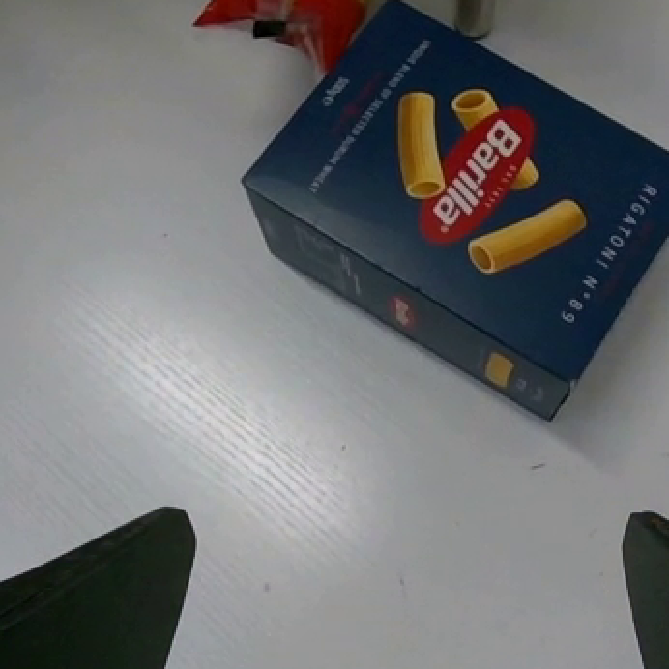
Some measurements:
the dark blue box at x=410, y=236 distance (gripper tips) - 250 millimeters
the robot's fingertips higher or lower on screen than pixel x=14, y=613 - higher
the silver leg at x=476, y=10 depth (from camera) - 472 millimeters
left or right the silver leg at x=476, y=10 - right
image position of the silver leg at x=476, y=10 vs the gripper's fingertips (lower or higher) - higher
